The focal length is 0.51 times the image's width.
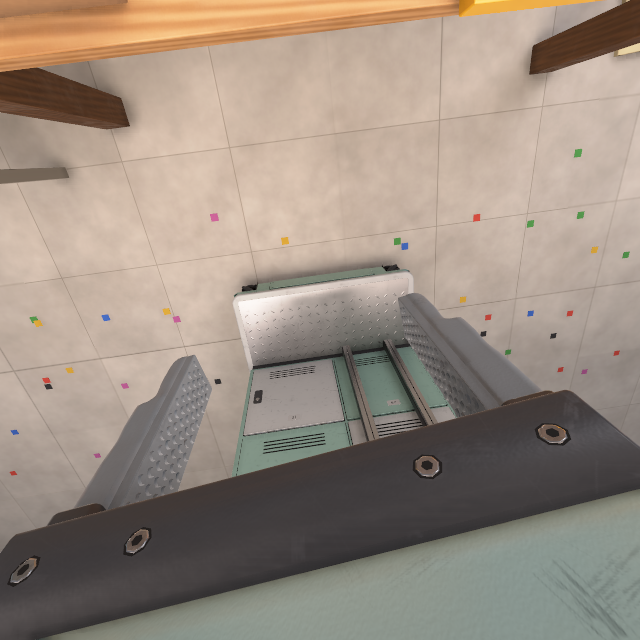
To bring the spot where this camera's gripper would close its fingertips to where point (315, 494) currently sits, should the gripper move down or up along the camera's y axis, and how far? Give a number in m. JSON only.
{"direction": "down", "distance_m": 0.018}

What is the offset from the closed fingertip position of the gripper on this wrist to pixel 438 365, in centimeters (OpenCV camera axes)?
(4.6, 0.4, -4.3)

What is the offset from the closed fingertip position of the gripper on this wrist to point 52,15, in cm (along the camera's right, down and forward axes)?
(-24.9, -30.3, 17.5)

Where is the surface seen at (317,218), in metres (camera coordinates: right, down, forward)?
(-0.008, -0.336, 1.128)

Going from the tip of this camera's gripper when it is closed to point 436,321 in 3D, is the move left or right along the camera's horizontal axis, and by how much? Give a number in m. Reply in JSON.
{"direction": "right", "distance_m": 0.049}

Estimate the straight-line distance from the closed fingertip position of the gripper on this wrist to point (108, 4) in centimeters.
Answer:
40.6

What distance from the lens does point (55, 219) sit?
1.064 m

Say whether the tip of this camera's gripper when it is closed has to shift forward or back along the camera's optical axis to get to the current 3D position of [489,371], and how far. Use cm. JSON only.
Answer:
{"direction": "back", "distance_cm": 6.3}

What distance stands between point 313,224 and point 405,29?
1.897ft

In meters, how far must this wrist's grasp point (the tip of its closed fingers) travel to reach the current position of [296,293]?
0.919

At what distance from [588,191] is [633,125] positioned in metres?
0.213

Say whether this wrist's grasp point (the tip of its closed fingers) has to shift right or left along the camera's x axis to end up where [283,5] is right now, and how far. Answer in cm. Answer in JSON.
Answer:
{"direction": "left", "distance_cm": 2.8}

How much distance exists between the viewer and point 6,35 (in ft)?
1.084

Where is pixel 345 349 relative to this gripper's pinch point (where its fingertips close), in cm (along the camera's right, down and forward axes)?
(9.1, 8.5, 95.8)

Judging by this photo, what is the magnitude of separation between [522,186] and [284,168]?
791 mm

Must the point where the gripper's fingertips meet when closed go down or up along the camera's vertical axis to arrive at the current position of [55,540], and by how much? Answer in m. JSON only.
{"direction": "down", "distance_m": 0.029}

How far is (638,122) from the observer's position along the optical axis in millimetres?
1083

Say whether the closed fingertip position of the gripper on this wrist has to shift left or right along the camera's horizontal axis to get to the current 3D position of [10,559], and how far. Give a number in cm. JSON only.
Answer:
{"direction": "left", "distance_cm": 4.8}

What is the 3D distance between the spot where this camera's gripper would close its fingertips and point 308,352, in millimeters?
1011

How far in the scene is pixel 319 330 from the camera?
1126 millimetres
